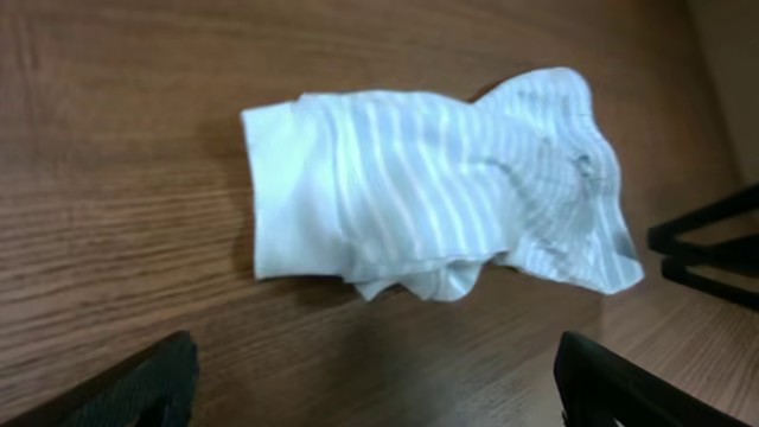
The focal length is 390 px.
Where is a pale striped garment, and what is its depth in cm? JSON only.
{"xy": [418, 184], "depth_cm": 15.7}
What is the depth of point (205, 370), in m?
0.13
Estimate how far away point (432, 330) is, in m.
0.19
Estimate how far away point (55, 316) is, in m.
0.11
